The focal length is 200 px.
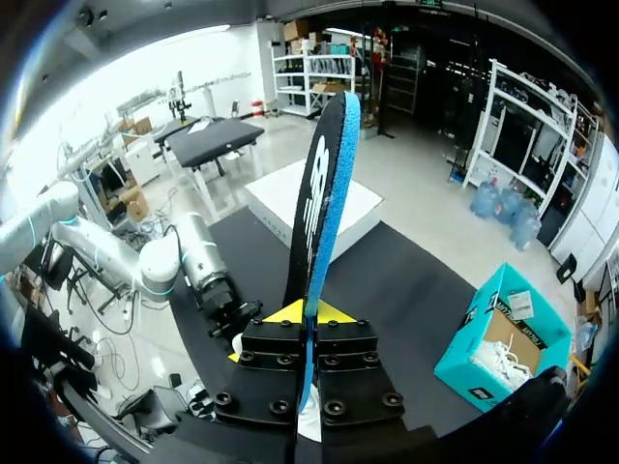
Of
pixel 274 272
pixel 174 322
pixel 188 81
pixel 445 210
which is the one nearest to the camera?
pixel 274 272

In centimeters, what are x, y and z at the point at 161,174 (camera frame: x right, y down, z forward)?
(-266.7, -95.2, 283.9)

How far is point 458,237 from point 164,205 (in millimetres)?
3372

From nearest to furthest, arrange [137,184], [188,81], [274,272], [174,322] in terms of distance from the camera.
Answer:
[274,272], [174,322], [137,184], [188,81]

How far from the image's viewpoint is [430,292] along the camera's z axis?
0.47 metres

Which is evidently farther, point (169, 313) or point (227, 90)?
point (227, 90)

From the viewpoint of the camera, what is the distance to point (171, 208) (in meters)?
2.11

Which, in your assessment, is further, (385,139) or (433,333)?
(385,139)

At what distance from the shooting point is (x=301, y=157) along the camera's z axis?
267.5cm

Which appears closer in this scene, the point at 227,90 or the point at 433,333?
the point at 433,333

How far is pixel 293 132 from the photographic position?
341.6 cm

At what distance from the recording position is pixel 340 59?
2.45 metres

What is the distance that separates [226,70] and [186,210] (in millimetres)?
3284

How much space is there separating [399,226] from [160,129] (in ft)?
12.86

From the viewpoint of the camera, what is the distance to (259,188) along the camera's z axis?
2.170 feet

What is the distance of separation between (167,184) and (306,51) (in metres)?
3.35

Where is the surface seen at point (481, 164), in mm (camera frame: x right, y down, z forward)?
(2425, -901, 2065)

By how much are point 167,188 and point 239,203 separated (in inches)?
57.46

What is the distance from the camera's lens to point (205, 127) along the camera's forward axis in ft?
5.74

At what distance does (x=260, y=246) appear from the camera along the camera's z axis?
62.0cm

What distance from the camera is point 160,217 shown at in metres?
1.88

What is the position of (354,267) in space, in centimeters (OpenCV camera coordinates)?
(11.9, 10.8, 55.0)

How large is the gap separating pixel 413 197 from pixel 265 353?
2.26 metres
